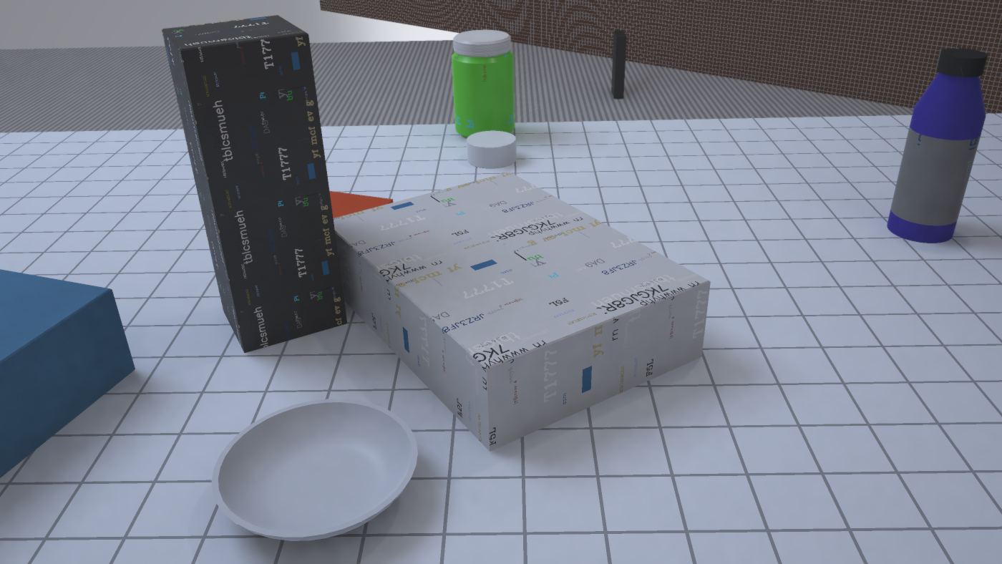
Could you tell me how long the bottle is in the real world? I need it in mm.
144 millimeters.
How far back from the lens is the box near (260, 174)? I need it in mm.
473 millimeters.
What is the depth value of the cylinder? I need it in mm.
776 millimeters.
